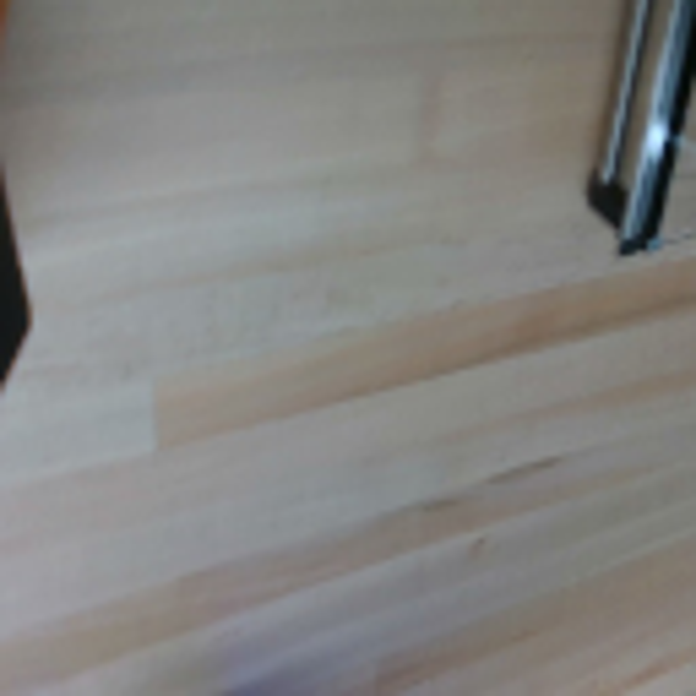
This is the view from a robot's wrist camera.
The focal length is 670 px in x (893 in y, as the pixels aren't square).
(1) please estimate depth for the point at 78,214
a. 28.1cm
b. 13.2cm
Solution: a. 28.1cm
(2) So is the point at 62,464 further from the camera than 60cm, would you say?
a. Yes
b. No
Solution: b. No
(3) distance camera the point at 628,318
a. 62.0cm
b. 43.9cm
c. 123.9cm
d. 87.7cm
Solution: b. 43.9cm
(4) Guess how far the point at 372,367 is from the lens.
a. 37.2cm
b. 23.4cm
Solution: a. 37.2cm
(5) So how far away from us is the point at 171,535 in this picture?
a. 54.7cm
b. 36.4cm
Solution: b. 36.4cm
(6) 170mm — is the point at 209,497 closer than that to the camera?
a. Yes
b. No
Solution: b. No
